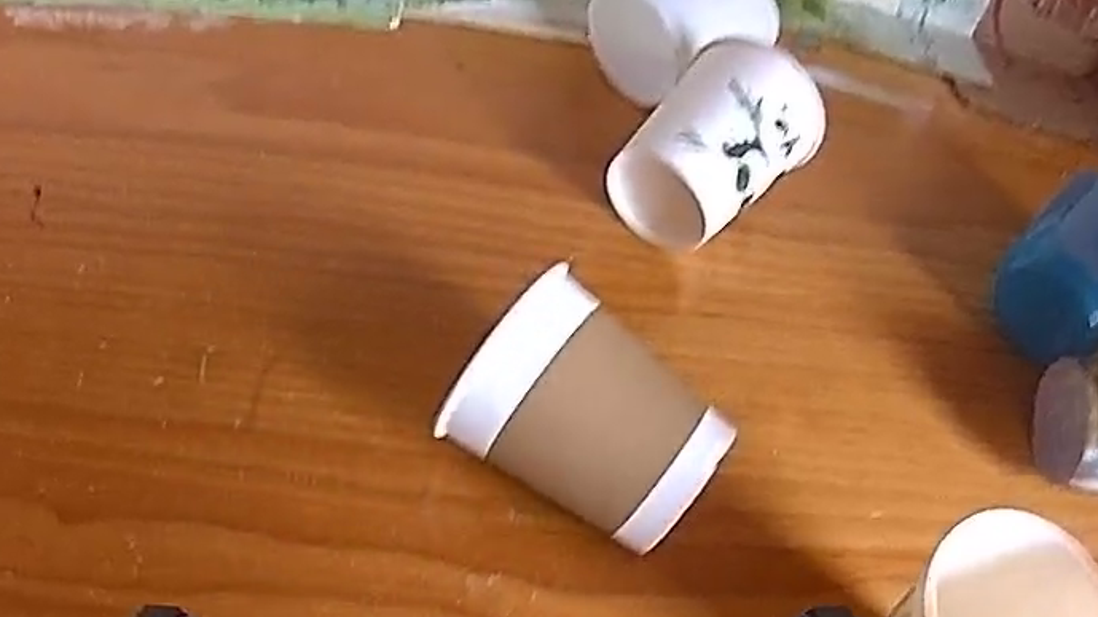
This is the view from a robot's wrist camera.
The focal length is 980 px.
1. What depth direction, closer to the camera or farther from it, takes the printed cup at x=566, y=399 to the plain white cup at x=655, y=24?
farther
2. Starting from the plain white cup at x=655, y=24, which way in the image do you go to reach the printed cup at x=566, y=399: up or down?
down
3. Would the gripper, opening to 8 centimeters, be wide enough for the printed cup at x=566, y=399? (Y/N)
Y
